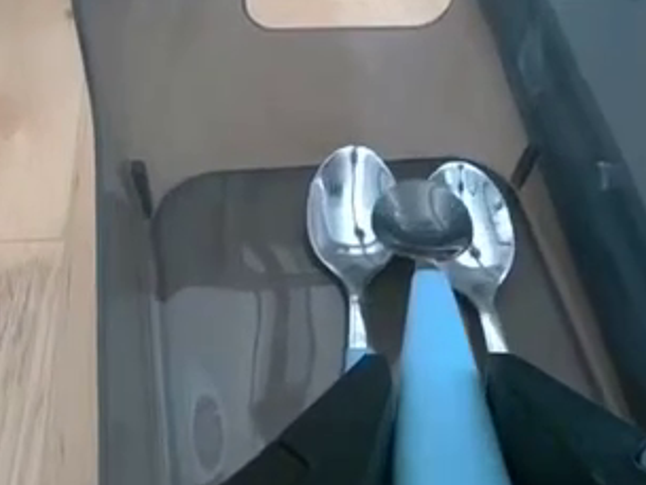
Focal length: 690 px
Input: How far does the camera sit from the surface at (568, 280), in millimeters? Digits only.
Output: 206
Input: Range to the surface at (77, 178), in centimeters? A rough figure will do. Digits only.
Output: 22
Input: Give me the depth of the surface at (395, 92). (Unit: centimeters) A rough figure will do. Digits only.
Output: 25
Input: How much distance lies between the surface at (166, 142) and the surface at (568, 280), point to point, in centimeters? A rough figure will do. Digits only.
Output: 14
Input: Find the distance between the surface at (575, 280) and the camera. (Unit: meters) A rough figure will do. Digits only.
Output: 0.21
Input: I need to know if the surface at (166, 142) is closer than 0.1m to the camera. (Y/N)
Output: N
